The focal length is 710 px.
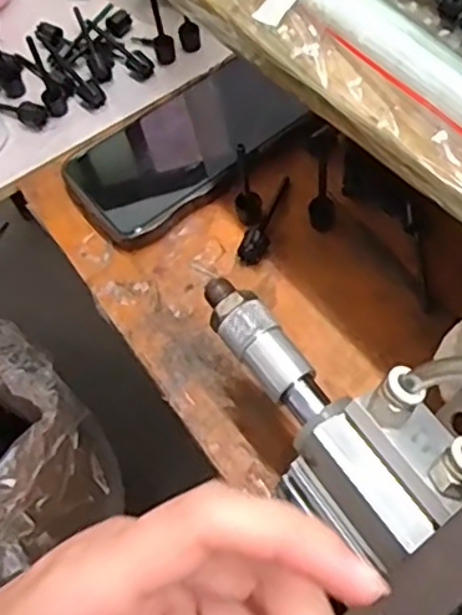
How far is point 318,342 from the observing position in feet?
1.24

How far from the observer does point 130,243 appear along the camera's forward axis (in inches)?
16.25

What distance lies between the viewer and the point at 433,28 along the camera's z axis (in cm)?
27.4

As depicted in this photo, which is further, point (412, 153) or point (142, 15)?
point (142, 15)

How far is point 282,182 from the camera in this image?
1.385ft

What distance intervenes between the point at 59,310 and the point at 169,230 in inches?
39.78

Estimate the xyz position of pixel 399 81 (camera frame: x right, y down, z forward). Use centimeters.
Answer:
(6.5, -8.8, 26.4)

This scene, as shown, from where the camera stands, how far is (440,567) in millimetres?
230

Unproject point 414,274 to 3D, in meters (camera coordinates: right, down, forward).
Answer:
(0.100, -0.019, 0.384)

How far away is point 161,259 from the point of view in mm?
411

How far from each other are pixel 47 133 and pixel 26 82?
0.143 ft

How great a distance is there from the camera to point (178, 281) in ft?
1.32

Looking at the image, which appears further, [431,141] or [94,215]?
[94,215]

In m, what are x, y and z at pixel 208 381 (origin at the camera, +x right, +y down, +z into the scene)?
(-0.011, 0.037, 0.378)

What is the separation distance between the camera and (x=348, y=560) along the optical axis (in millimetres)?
169

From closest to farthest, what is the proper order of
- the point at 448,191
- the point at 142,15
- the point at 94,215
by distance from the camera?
1. the point at 448,191
2. the point at 94,215
3. the point at 142,15

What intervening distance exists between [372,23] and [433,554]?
0.645ft

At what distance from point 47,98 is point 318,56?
0.781 feet

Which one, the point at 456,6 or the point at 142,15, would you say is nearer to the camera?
the point at 456,6

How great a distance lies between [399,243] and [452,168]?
145 millimetres

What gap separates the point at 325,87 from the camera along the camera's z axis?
0.28m

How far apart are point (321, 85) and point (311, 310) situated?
140 millimetres

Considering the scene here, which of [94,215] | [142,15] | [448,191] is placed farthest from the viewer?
[142,15]
